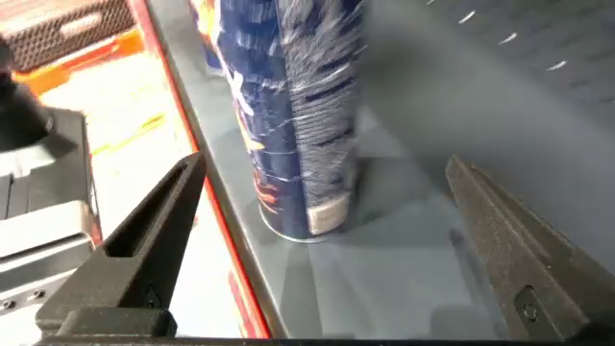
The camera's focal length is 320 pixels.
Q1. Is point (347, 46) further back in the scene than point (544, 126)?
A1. No.

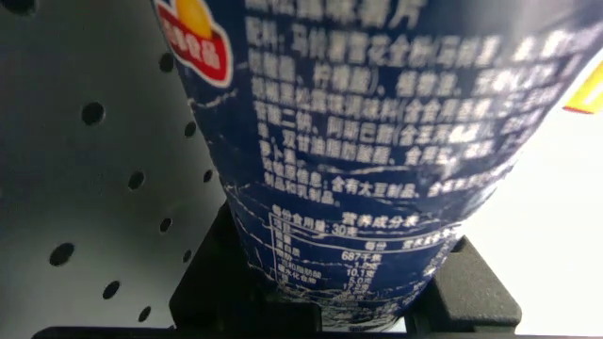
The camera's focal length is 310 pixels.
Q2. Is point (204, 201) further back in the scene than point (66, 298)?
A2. Yes.

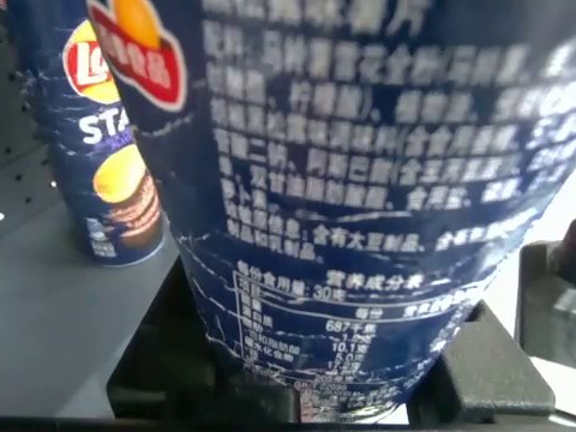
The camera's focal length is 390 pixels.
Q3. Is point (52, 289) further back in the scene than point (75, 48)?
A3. Yes.

